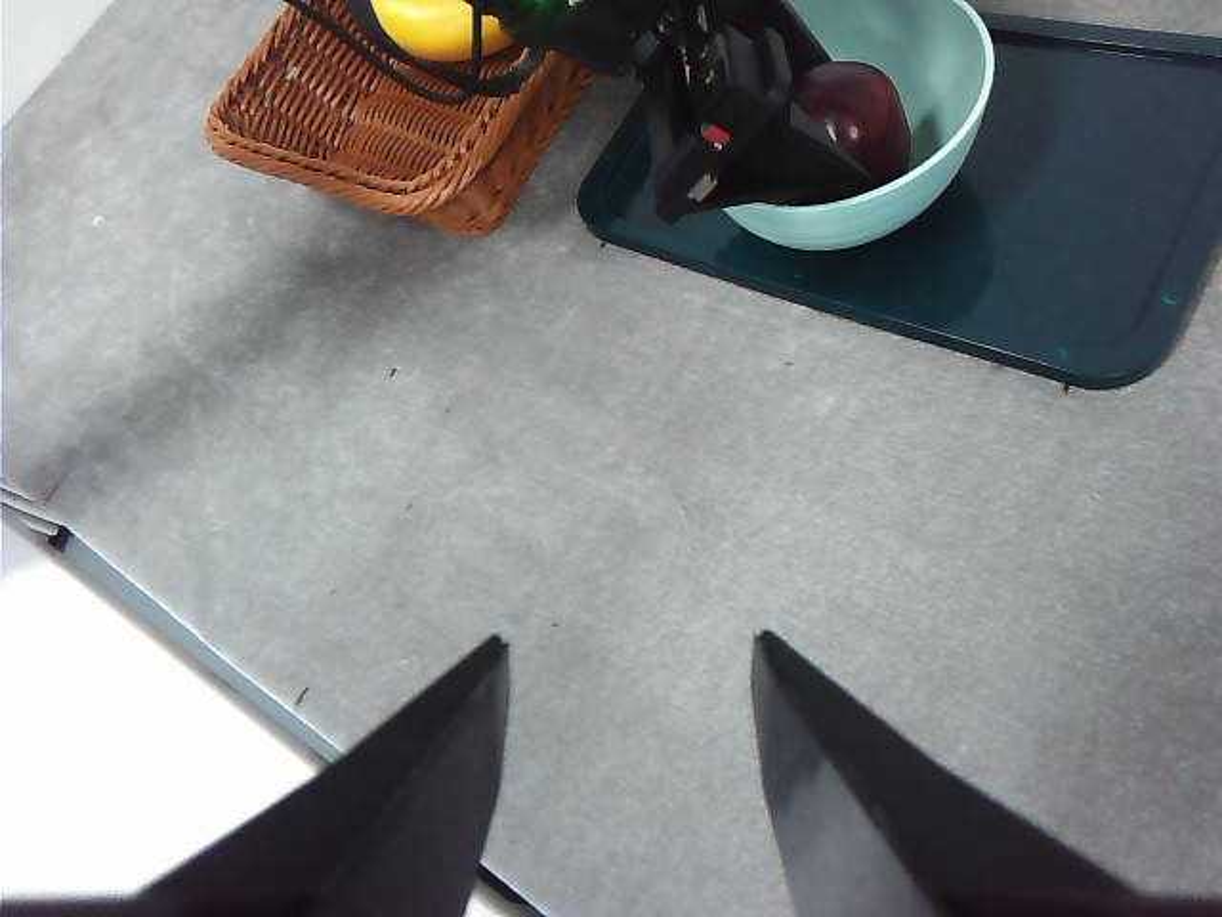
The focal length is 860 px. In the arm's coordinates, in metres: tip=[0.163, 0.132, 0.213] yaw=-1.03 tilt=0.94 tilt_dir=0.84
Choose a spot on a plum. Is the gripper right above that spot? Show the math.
Plum: pixel (860, 111)
Going straight down, the gripper lands at: (847, 821)
Gap right in the picture ~ 0.043 m
Gap up in the picture ~ 0.235 m
Picture right, in the arm's axes = (cos(yaw), sin(yaw)) = (cos(-1.03), sin(-1.03)) = (0.515, -0.857)
Picture up, in the arm's axes = (-sin(yaw), cos(yaw)) = (0.857, 0.515)
Move = gap right * picture right + gap up * picture up = 0.043 * (0.515, -0.857) + 0.235 * (0.857, 0.515) = (0.224, 0.084) m
New position = tip + move = (0.163, 0.132) + (0.224, 0.084) = (0.387, 0.216) m
Distance to move = sqrt(0.224**2 + 0.084**2) = 0.239 m
Lined up (within 0.02 m)? 0.239 >= 0.02, so no
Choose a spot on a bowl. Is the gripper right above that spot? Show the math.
Bowl: pixel (898, 190)
Going straight down, the gripper lands at: (847, 821)
Gap right in the picture ~ 0.052 m
Gap up in the picture ~ 0.199 m
Picture right, in the arm's axes = (cos(yaw), sin(yaw)) = (cos(-1.03), sin(-1.03)) = (0.515, -0.857)
Picture up, in the arm's axes = (-sin(yaw), cos(yaw)) = (0.857, 0.515)
Move = gap right * picture right + gap up * picture up = 0.052 * (0.515, -0.857) + 0.199 * (0.857, 0.515) = (0.197, 0.058) m
New position = tip + move = (0.163, 0.132) + (0.197, 0.058) = (0.360, 0.190) m
Distance to move = sqrt(0.197**2 + 0.058**2) = 0.205 m
Lined up (within 0.02 m)? 0.205 >= 0.02, so no
